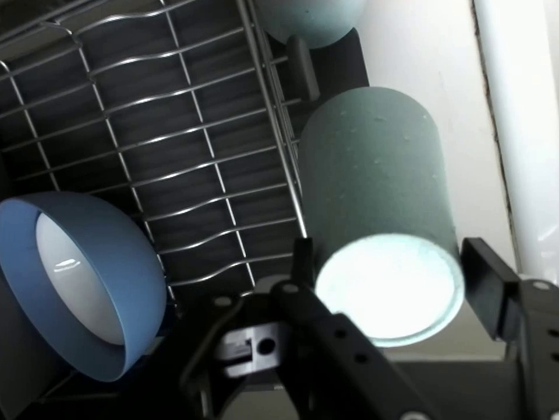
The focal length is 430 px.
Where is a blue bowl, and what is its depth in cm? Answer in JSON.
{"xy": [110, 240], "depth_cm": 31.9}
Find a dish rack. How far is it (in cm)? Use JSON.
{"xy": [138, 92], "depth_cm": 36.5}
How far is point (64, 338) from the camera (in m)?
0.41
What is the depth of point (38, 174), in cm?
41.6
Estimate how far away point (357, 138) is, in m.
0.18
